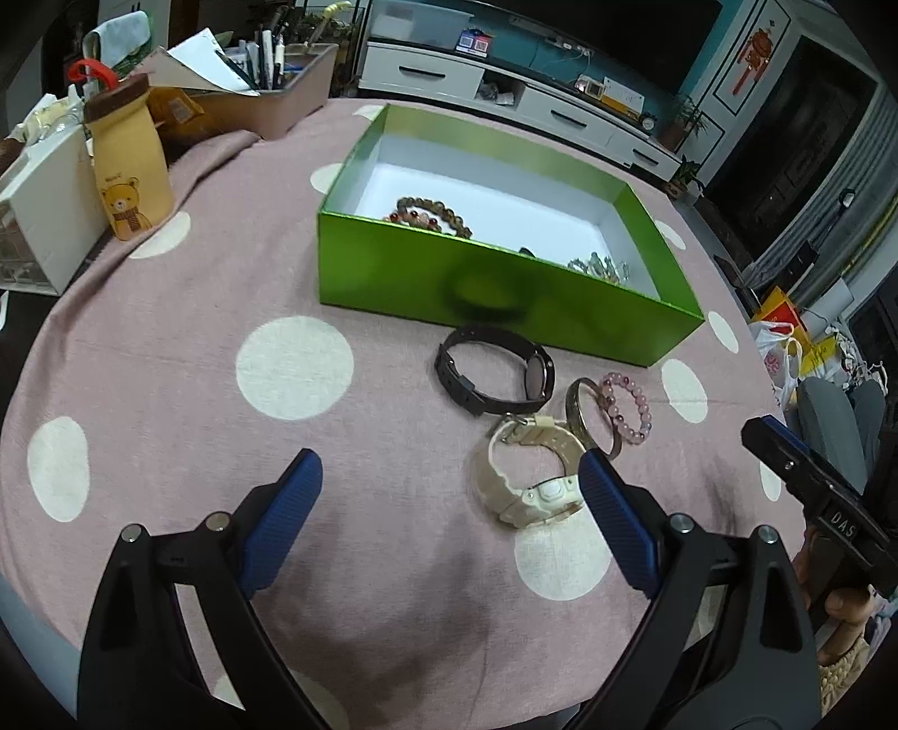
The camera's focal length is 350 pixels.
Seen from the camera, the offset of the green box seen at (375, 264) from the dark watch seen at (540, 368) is 10 centimetres left, 6 centimetres up and 2 centimetres back.
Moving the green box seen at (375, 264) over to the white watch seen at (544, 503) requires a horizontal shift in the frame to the right.
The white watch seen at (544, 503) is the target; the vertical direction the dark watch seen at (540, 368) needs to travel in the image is down.
